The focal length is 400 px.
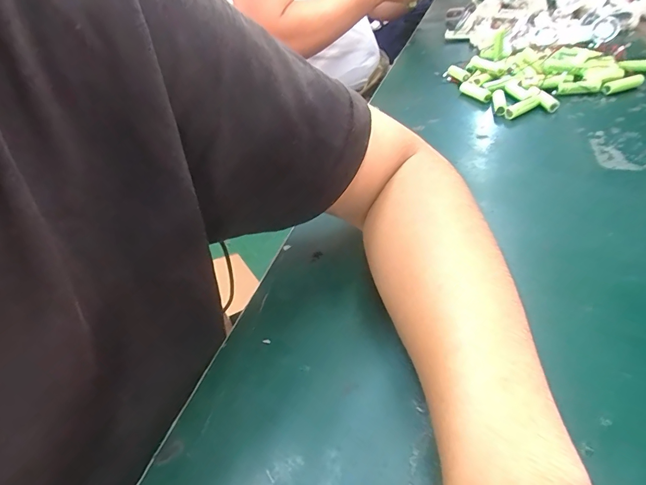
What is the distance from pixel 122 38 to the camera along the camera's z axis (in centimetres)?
17.8

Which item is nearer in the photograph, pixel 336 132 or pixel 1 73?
pixel 1 73

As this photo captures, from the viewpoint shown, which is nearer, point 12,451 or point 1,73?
point 1,73

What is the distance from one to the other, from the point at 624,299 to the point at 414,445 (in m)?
0.20

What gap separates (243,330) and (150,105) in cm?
16.1

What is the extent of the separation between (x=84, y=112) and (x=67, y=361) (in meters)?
0.13

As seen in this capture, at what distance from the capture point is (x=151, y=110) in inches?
7.62

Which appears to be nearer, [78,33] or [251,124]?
[78,33]

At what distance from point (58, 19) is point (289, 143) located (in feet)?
0.40

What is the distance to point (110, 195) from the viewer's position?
7.91 inches

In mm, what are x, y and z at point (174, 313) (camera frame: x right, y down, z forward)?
(-93, 44, 253)

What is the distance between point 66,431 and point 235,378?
0.09 metres

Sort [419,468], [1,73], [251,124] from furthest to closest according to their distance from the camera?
[251,124] > [419,468] > [1,73]

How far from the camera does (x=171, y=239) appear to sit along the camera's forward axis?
22.9 cm

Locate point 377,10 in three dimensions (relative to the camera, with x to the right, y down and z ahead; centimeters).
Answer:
(13.9, -58.9, 100.8)

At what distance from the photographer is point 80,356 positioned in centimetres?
21.7

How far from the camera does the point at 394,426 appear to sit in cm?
22.1

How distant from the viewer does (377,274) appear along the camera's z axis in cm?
26.8

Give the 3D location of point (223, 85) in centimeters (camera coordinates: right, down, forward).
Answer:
(-5.2, -8.2, 21.1)

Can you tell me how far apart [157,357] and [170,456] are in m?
0.06

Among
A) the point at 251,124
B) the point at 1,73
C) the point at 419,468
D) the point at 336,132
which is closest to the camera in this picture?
the point at 1,73

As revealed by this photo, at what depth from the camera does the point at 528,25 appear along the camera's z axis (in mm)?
659

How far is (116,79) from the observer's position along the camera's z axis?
18.3 cm
